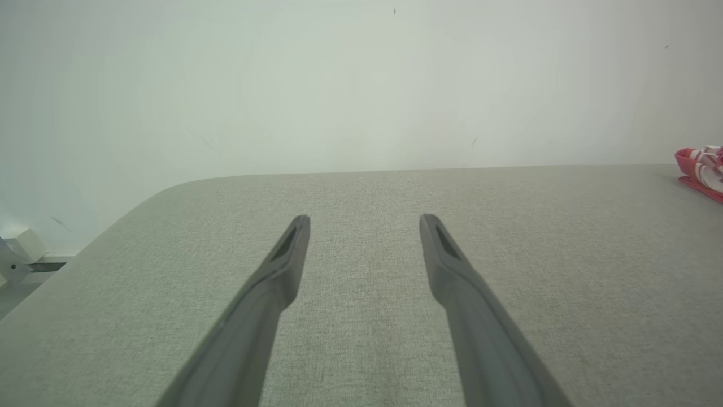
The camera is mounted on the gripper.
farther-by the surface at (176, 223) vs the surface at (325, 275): 92 mm
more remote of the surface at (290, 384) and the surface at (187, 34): the surface at (187, 34)
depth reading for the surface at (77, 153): 590 mm
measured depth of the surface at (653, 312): 204 mm
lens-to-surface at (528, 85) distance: 560 mm
